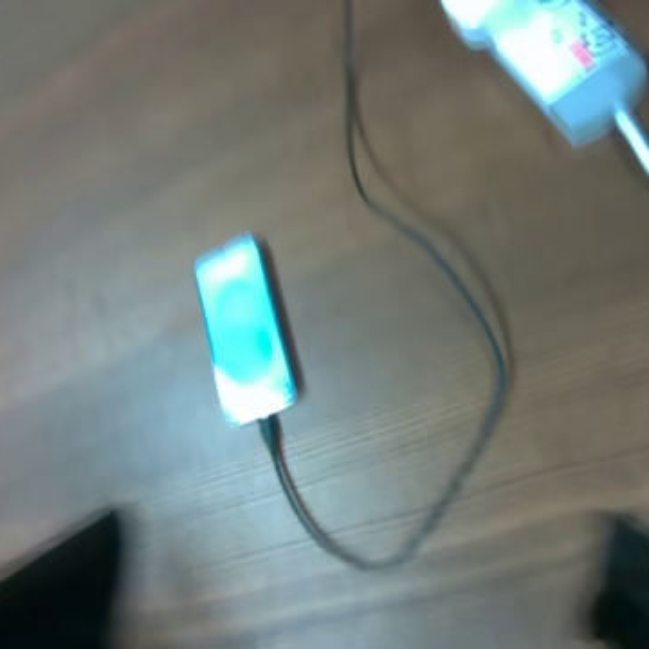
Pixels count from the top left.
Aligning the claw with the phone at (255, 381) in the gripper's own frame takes 91 mm left and 170 mm down.
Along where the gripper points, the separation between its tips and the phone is 342 mm.
